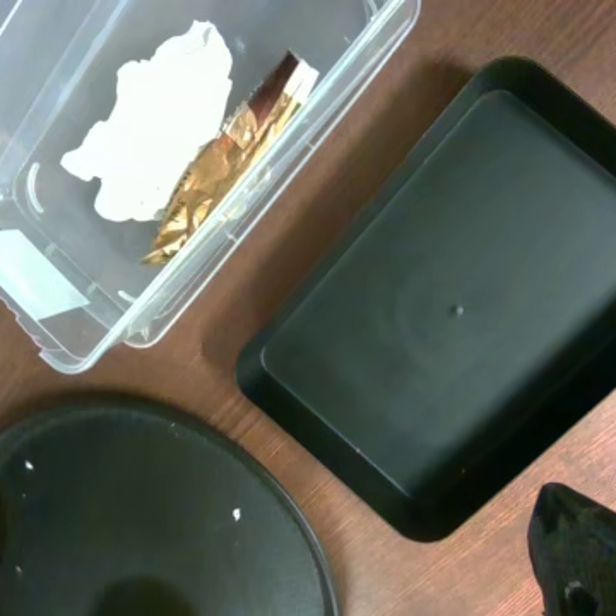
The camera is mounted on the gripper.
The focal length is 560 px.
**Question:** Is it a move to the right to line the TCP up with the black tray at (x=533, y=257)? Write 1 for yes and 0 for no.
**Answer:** 1

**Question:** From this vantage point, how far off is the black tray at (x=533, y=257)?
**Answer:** 36.4 cm.

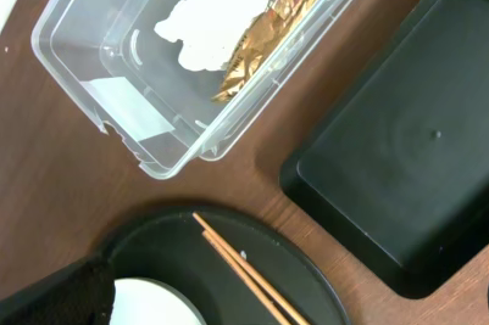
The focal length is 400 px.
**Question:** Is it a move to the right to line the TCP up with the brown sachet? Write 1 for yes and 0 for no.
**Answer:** 0

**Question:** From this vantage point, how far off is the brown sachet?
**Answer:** 37.3 cm.

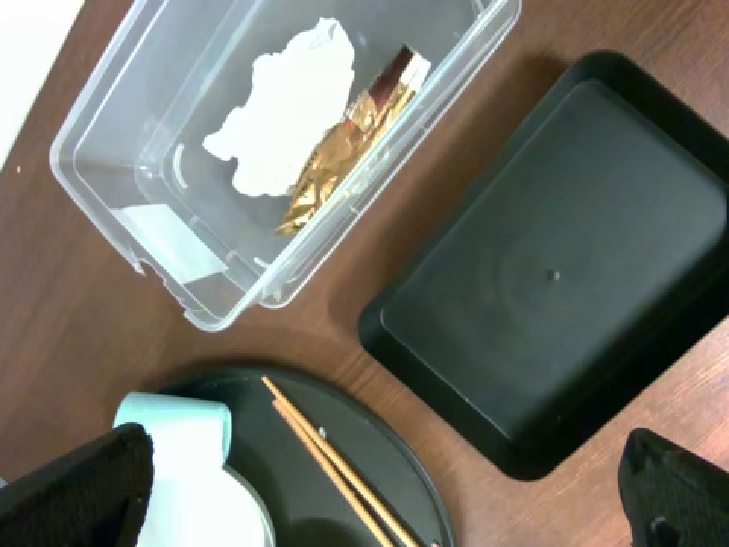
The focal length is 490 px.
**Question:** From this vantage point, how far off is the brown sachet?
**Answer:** 36.3 cm.

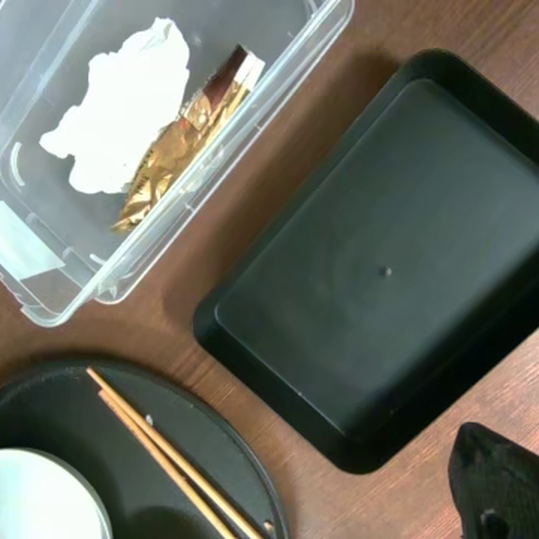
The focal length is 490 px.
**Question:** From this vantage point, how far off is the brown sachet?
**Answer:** 36.3 cm.

